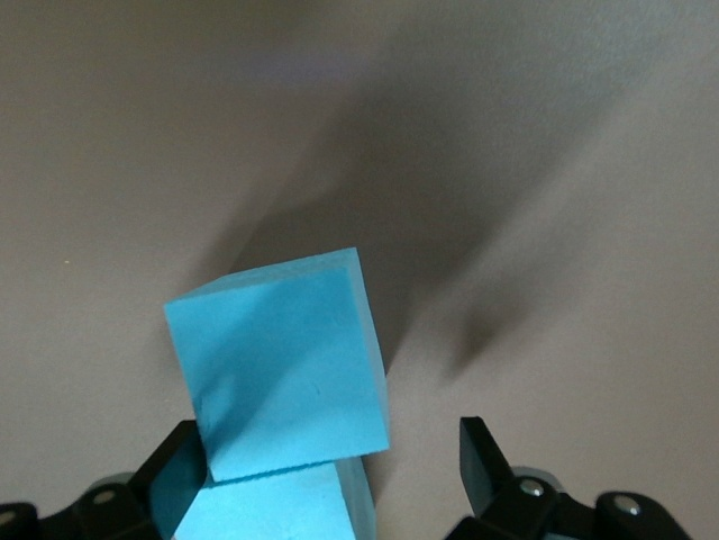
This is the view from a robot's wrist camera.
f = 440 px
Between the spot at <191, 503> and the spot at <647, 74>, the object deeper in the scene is the spot at <647, 74>.
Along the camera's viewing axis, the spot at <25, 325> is 19.2 centimeters out.
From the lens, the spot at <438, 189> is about 18.0 centimeters away.
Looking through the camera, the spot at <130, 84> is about 17.7 centimeters away.
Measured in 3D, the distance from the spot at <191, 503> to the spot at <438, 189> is 14.5 centimeters.
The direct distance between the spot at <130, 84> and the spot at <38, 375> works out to 13.5 centimeters.
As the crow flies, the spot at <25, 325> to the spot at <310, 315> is 14.9 centimeters.
